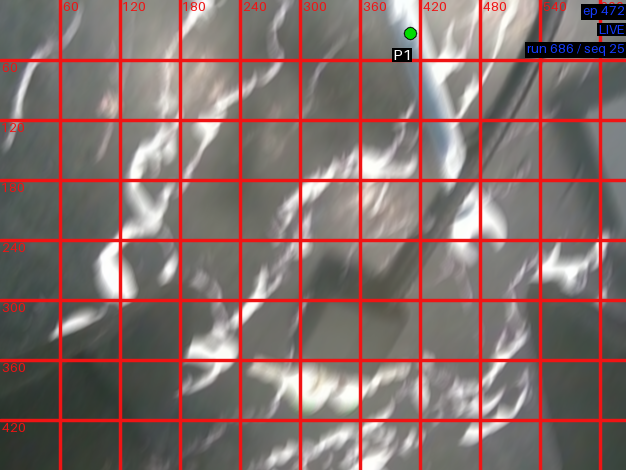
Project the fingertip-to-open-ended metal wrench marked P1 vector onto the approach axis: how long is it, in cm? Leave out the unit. 8
